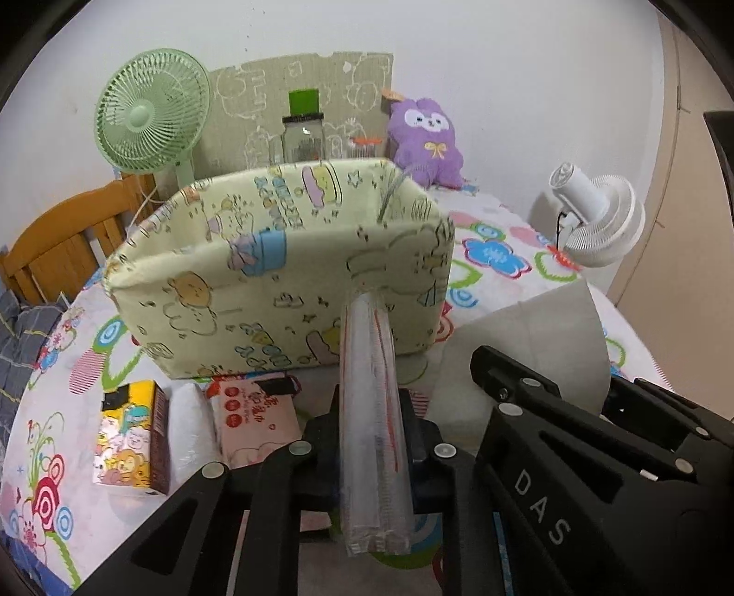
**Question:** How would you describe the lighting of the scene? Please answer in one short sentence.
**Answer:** The scene is lit adequately, with fairly even and soft indoor light.

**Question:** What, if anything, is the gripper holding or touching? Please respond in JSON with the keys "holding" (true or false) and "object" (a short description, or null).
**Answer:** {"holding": true, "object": "long, narrow item in clear plastic wrapping"}

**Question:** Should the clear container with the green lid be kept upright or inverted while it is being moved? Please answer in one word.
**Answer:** Upright

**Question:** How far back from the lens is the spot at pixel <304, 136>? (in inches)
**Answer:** 16.4 inches from the camera.

